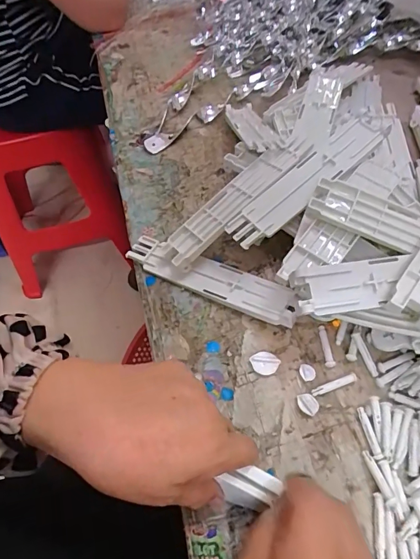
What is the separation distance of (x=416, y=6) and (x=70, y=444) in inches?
28.63

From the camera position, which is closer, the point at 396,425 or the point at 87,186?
the point at 396,425

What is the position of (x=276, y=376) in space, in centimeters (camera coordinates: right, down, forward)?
(5.7, 8.2, 35.2)

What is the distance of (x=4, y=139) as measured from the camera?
3.133 feet

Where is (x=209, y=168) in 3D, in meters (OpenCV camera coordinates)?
(-0.001, -0.140, 0.520)

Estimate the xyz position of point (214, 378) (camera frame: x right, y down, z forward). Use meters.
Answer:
(0.004, 0.085, 0.353)

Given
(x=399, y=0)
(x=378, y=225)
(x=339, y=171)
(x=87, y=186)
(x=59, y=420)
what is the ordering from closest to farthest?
(x=59, y=420) < (x=378, y=225) < (x=339, y=171) < (x=399, y=0) < (x=87, y=186)

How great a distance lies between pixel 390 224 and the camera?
0.36 m

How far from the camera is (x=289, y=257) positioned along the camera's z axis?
0.35m

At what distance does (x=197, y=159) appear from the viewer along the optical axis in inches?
20.95

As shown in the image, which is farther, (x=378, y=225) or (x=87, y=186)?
(x=87, y=186)

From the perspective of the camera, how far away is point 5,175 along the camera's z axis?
101.0cm

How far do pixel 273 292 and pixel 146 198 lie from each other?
0.678 ft

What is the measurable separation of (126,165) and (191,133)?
109 millimetres

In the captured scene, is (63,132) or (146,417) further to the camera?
(63,132)

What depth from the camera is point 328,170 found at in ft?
1.30

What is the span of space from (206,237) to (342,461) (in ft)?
0.73

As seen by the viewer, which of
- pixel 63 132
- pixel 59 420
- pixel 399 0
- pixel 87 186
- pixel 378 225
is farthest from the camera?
pixel 87 186

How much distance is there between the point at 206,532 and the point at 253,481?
0.198 ft

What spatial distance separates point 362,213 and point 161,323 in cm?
20.7

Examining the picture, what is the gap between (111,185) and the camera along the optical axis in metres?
1.15

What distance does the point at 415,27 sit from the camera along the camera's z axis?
61.8 centimetres

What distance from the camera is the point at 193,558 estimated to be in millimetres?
283
